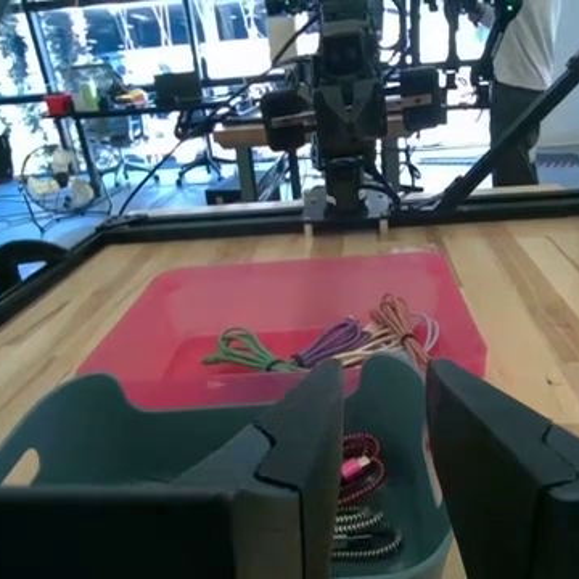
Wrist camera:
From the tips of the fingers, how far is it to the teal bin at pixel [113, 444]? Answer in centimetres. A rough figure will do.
Roughly 26 cm.

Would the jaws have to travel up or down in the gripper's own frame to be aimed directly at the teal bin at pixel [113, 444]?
Down.

